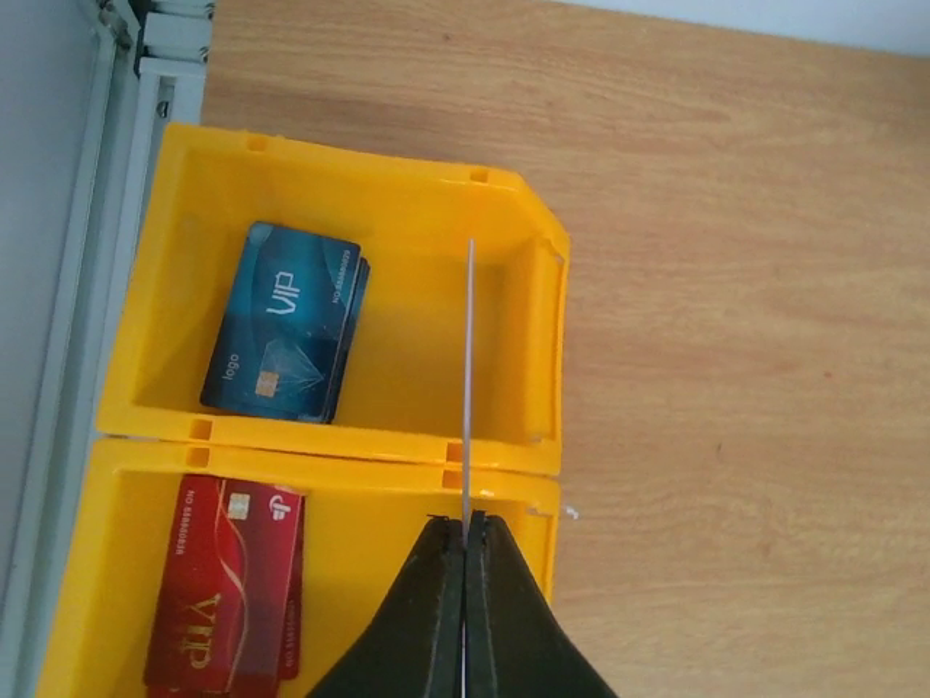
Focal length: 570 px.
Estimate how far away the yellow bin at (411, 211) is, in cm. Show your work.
Physical span ≈ 17.7 cm
Opposite edges: (132, 277), (561, 325)
Apparent span = sqrt((561 - 132)^2 + (325 - 277)^2) = 432 px
Distance from the camera = focal length * physical span / apparent span = 570 * 17.7 / 432 = 23.4 cm
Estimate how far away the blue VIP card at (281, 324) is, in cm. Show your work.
Physical span ≈ 5.5 cm
Opposite edges: (226, 312), (342, 338)
Apparent span = sqrt((342 - 226)^2 + (338 - 312)^2) = 119 px
Distance from the camera = focal length * physical span / apparent span = 570 * 5.5 / 119 = 26.3 cm
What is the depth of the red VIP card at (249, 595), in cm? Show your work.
Physical span ≈ 5.9 cm
Opposite edges: (163, 581), (298, 603)
Apparent span = sqrt((298 - 163)^2 + (603 - 581)^2) = 137 px
Distance from the camera = focal length * physical span / apparent span = 570 * 5.9 / 137 = 24.5 cm
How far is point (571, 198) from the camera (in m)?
0.328
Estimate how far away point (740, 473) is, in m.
0.310
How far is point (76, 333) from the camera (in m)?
0.304
